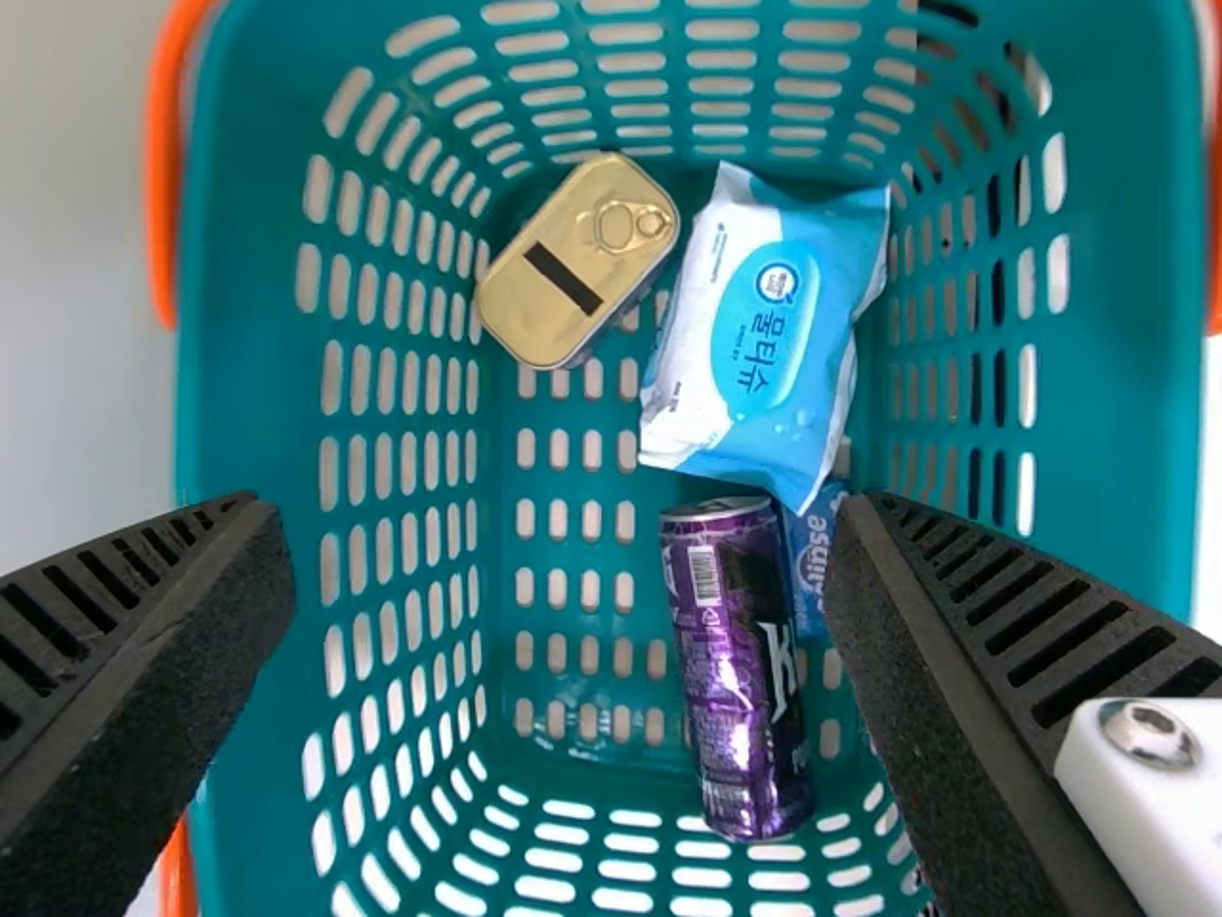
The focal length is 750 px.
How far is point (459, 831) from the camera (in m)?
0.339
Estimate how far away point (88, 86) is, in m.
0.291
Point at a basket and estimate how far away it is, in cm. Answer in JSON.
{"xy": [455, 744], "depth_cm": 35.8}
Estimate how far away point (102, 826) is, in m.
0.072
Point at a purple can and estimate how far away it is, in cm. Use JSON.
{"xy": [722, 554], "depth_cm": 32.6}
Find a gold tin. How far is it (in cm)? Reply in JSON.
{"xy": [592, 249], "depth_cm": 33.2}
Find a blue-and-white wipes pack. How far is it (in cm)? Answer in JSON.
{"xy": [753, 367], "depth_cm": 32.8}
